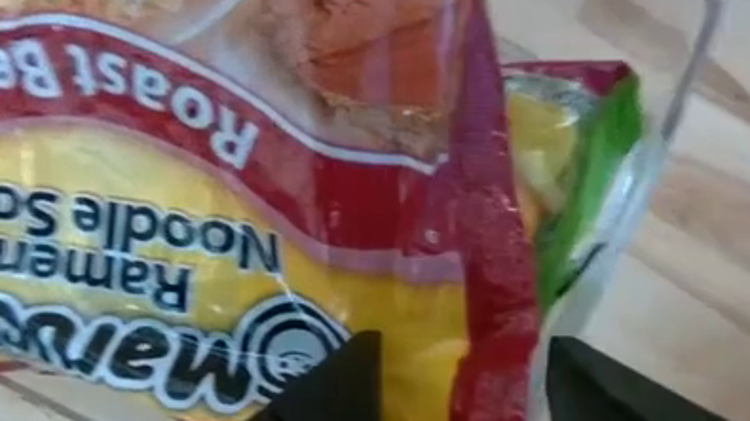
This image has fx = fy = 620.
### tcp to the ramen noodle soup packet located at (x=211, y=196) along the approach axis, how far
Something like 1.1 cm.

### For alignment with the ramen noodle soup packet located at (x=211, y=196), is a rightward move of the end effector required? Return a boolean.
false

